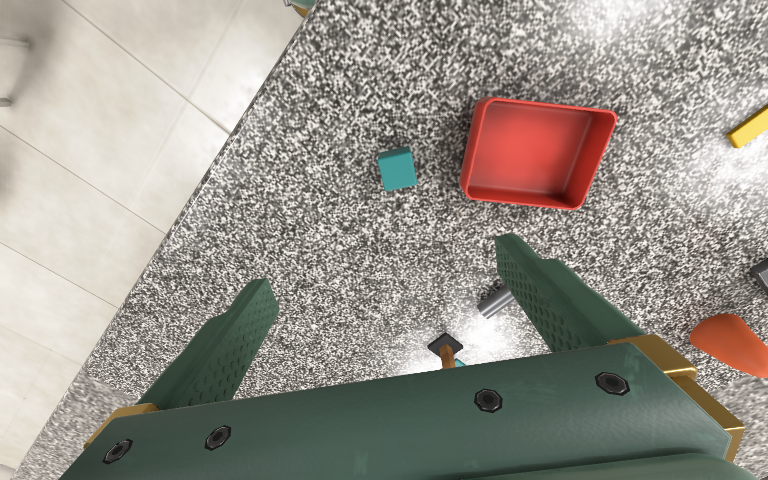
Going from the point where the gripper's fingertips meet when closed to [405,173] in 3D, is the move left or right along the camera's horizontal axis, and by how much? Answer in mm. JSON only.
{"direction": "right", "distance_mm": 26}

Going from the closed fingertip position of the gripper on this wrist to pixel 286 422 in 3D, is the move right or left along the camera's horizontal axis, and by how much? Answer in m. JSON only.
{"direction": "left", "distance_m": 0.017}

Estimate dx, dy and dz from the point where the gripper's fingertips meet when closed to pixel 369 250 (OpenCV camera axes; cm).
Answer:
(-2.0, -0.2, 29.6)

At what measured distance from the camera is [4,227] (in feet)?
4.721

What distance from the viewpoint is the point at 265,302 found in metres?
0.146

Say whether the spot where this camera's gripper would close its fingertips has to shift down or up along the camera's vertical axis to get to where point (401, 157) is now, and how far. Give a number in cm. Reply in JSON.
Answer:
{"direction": "up", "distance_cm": 11.0}

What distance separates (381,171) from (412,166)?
0.036 metres

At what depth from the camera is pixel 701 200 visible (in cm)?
39.9

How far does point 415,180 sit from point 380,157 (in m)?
0.048

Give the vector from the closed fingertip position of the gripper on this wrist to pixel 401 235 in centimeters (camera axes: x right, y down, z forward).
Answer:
(2.6, -2.3, 28.4)

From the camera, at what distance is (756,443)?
2.027 ft

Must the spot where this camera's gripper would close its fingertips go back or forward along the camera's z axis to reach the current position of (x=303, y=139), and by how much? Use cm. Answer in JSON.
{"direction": "forward", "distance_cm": 22.9}

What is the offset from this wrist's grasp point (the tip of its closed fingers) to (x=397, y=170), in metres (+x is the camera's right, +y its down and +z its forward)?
(0.017, -0.097, 0.202)

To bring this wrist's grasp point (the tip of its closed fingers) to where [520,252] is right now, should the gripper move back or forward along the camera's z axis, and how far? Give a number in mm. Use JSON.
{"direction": "back", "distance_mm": 28}

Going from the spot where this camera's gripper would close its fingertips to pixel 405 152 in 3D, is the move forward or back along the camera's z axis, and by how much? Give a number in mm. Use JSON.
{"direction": "forward", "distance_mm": 195}

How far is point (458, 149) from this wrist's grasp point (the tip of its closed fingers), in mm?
278

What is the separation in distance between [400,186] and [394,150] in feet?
0.152

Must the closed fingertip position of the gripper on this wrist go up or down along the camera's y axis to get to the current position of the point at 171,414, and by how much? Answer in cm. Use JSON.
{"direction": "down", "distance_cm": 2.0}

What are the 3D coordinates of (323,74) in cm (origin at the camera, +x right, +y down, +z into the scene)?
(-6.8, -18.7, 34.8)

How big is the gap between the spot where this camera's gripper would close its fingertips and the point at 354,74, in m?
0.284
